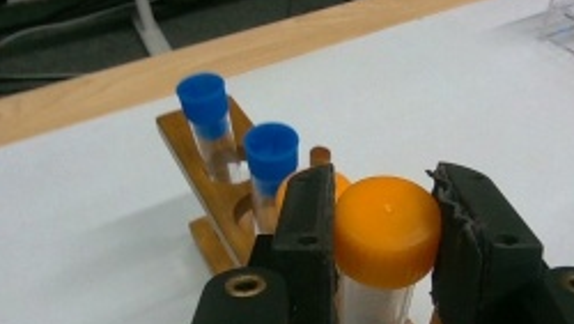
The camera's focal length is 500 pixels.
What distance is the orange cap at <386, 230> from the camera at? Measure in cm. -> Around 8.6 cm
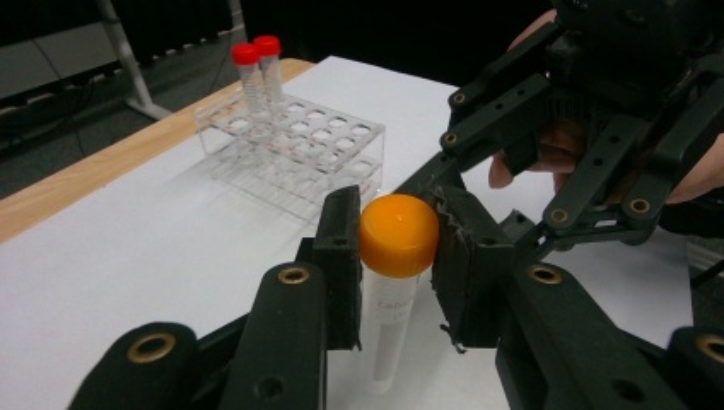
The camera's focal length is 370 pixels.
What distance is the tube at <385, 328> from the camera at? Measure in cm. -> Around 11.4 cm
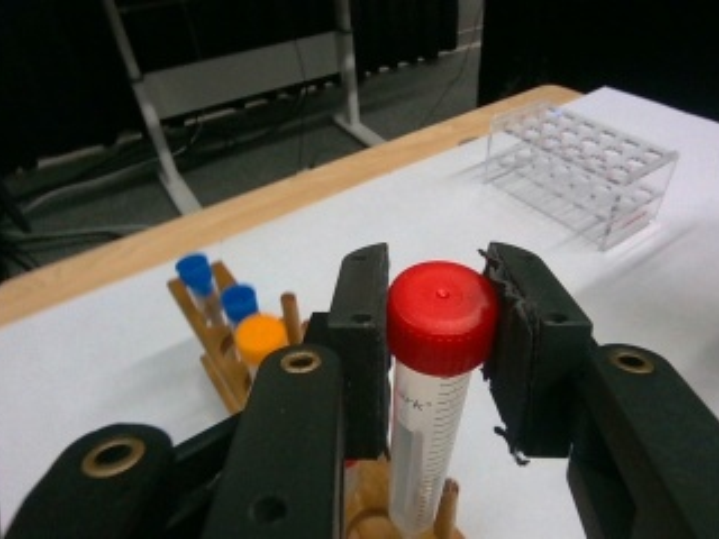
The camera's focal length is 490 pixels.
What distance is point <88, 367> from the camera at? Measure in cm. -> Around 36.9 cm
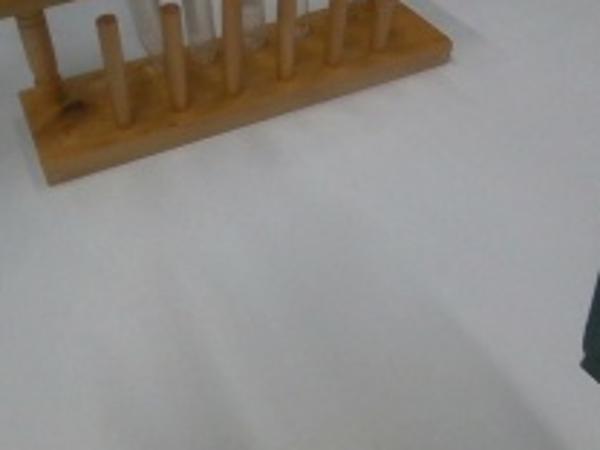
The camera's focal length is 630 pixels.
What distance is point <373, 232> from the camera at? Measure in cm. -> Around 28.7 cm
